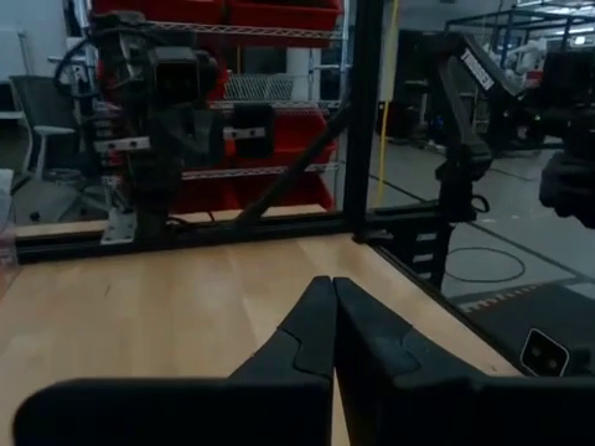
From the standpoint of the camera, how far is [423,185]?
3952 mm

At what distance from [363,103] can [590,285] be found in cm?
212.6

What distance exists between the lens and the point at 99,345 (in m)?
0.431

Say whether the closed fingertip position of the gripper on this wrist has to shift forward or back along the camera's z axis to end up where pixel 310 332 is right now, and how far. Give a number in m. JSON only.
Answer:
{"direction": "back", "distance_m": 0.037}

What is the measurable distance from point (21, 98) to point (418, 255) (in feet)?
9.533

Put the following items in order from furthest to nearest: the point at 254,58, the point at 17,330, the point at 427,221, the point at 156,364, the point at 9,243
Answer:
the point at 254,58 > the point at 427,221 > the point at 9,243 > the point at 17,330 > the point at 156,364

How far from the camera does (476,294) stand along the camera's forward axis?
2014 millimetres

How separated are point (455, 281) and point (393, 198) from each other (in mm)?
1617

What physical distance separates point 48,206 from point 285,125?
2225 millimetres

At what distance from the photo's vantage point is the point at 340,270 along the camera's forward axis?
2.010ft

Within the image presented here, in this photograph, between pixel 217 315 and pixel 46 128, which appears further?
pixel 46 128

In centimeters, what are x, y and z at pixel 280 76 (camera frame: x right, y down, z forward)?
(-9.5, -82.9, 227.3)

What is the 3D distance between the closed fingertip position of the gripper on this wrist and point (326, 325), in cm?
3.5

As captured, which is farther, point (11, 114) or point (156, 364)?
point (11, 114)

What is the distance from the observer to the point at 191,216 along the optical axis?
803mm

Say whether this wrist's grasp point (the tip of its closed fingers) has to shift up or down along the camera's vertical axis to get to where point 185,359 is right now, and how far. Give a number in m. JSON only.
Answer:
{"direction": "down", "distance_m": 0.121}

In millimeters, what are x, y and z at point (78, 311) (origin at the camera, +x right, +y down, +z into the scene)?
(-270, 109, 490)

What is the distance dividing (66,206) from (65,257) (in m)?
2.973

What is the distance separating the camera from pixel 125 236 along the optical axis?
66.2 centimetres

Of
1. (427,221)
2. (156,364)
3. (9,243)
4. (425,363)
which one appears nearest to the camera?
(425,363)

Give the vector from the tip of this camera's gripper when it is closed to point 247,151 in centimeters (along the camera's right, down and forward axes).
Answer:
(-6.5, -9.8, 33.1)

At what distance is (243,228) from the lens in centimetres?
70.7

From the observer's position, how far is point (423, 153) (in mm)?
5186

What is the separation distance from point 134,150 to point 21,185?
12.527 feet

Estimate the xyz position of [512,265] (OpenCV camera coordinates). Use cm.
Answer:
(126.0, 25.1, 234.2)

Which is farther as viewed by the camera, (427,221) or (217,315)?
(427,221)

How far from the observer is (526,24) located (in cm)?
412.7
